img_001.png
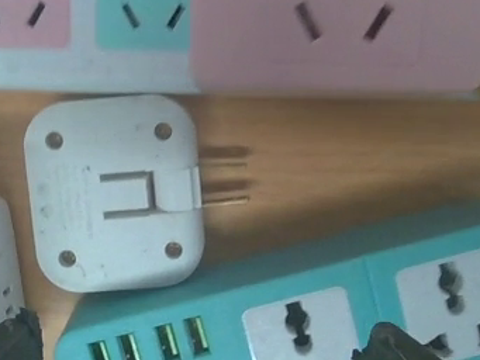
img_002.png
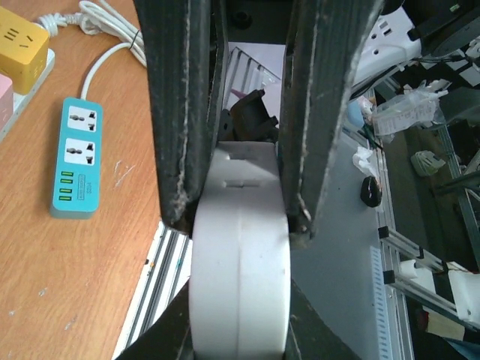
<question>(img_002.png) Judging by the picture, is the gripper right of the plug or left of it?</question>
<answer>right</answer>
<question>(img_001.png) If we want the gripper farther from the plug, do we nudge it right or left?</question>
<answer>right</answer>
